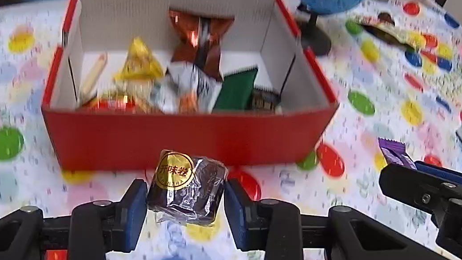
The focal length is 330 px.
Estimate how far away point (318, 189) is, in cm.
36.3
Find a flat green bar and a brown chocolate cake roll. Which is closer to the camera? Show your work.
Flat green bar: pixel (236, 90), depth ≈ 42.3 cm
Brown chocolate cake roll: pixel (187, 187), depth ≈ 14.4 cm
Depths: 14.4 < 42.3
Answer: brown chocolate cake roll
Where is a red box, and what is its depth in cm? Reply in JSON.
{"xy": [189, 138], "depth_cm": 31.1}
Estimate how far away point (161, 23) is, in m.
0.46
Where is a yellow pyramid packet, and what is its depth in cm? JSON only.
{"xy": [140, 63], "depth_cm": 43.1}
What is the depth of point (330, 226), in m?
0.09
